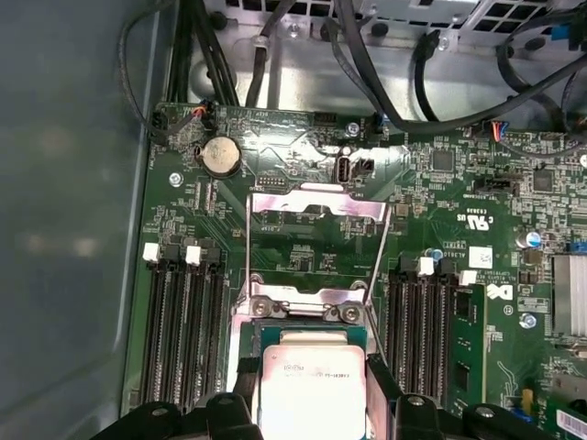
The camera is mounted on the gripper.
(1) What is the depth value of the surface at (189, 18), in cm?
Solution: 21.6 centimetres.
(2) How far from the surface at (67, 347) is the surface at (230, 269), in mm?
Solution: 80 millimetres.
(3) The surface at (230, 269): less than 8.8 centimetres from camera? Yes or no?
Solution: No.
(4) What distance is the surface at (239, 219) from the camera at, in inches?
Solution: 7.7 inches.
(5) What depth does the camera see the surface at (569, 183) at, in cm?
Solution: 20.5 centimetres.
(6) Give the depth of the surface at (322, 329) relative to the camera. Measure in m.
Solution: 0.158 metres.
